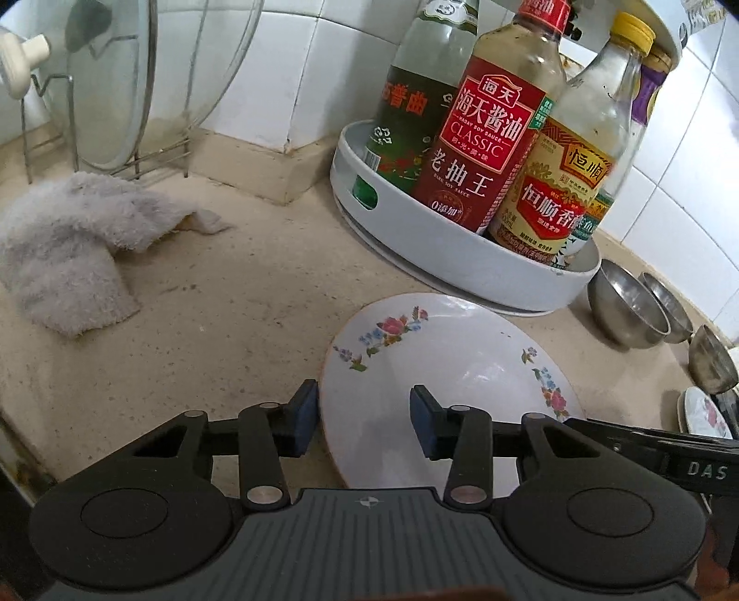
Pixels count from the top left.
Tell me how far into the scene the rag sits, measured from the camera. 5.1 inches
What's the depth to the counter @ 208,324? 6.4 inches
